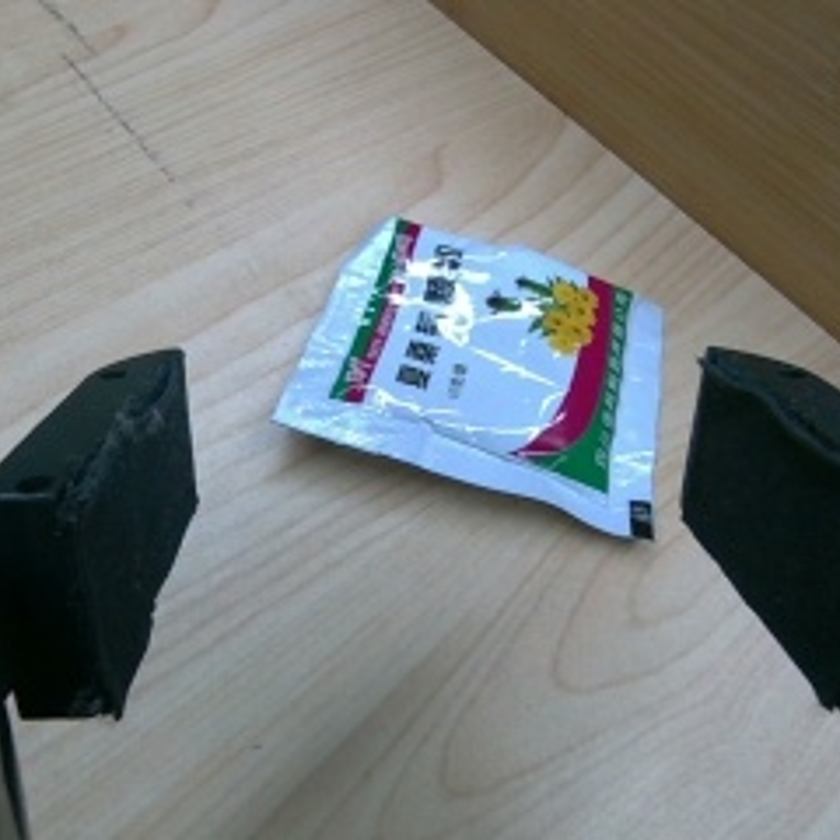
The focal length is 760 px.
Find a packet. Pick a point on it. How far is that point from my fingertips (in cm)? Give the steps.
Where the fingertips would meet: at (456, 434), depth ~ 11.2 cm
Packet: at (477, 369), depth ~ 17.1 cm
Ahead = object depth - fingertip depth = 17.1 - 11.2 = 5.9 cm
Right of the fingertips ~ 1.0 cm
Down from the fingertips ~ -1.3 cm
Distance = sqrt(ahead**2 + right**2 + down**2) = sqrt(5.9**2 + 1.0**2 + (-1.3)**2) = 6.1 cm
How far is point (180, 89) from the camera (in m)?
0.223
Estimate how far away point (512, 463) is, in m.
0.162
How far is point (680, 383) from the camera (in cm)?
18.6
